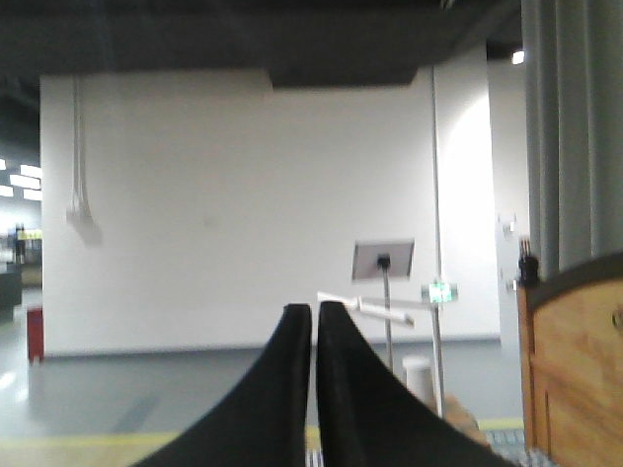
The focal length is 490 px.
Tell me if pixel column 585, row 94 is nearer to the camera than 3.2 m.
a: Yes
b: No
a

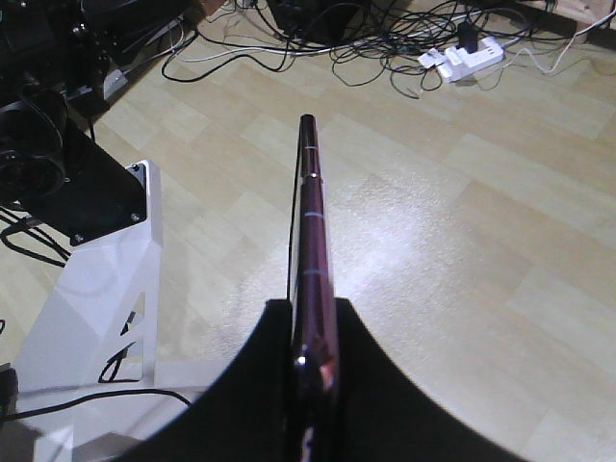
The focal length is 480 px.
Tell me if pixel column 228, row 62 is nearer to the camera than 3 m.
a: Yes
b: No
a

